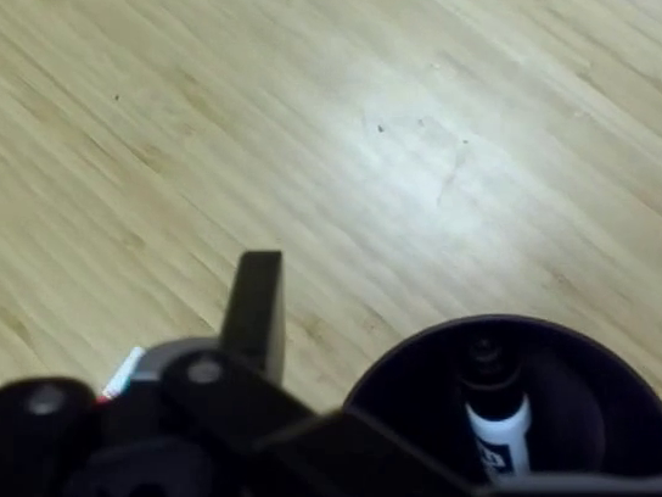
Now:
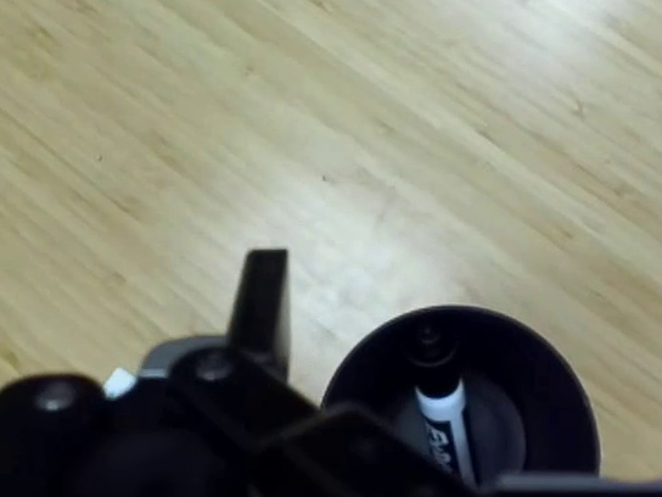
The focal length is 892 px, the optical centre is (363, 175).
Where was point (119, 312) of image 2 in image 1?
[138, 282]
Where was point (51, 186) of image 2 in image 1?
[62, 130]
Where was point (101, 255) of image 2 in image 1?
[118, 214]
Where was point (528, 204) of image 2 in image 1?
[637, 169]
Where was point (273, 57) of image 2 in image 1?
out of view
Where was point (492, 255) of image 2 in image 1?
[587, 233]
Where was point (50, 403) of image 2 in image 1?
on the gripper
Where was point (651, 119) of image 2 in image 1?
out of view
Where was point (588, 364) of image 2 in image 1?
out of view
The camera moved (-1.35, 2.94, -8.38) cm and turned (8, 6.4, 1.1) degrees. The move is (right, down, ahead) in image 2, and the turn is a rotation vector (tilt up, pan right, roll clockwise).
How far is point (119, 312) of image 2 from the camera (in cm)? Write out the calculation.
In image 1: (138, 282)
Lens distortion: small
Corrected for the turn = (138, 282) rotated by (-8, -6.4, -1.1) degrees = (24, 423)
Shift in y = 423 - 312 = 111 px
Pixels from centre = 423 - 175 = 248 px
Depth = (focal length * move down - pixels from centre * move ahead) / shift = (892 * 2.94 - 248 * (-8.38)) / 111 = (2622.48 - (-2078.24)) / 111 = 4700.72 / 111 = 42.3 cm
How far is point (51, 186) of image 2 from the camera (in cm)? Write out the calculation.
In image 1: (62, 130)
Lens distortion: small
Corrected for the turn = (62, 130) rotated by (-8, -6.4, -1.1) degrees = (-55, 263)
Shift in x = -55 - 51 = -106 px
Pixels from centre = -55 - 363 = -418 px
Depth = (focal length * move right - pixels from centre * move ahead) / shift = (892 * (-1.35) - (-418) * (-8.38)) / (-106) = (-1204.2 - 3502.84) / (-106) = -4707.04 / (-106) = 44.4 cm
